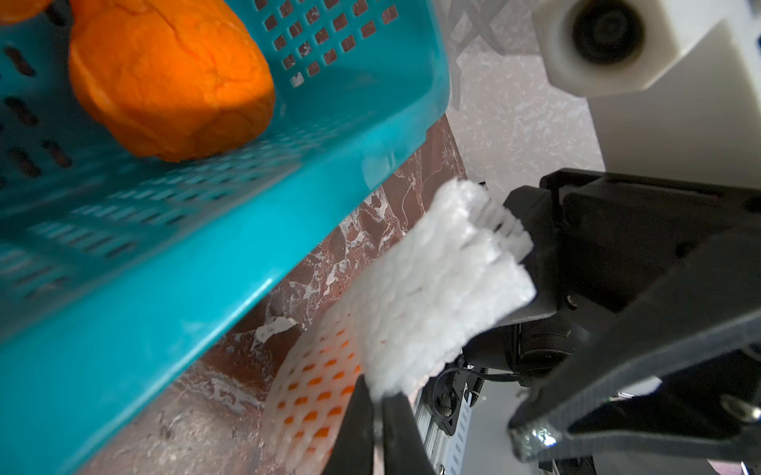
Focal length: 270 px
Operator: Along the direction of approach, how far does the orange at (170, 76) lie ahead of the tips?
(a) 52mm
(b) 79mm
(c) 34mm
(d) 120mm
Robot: c
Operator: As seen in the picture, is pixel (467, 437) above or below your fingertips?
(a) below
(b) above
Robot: a
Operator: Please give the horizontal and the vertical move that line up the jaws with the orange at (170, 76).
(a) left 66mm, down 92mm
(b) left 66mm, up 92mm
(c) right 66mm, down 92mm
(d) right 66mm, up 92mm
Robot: b
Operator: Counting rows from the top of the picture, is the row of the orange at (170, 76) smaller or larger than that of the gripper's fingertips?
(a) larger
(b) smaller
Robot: b
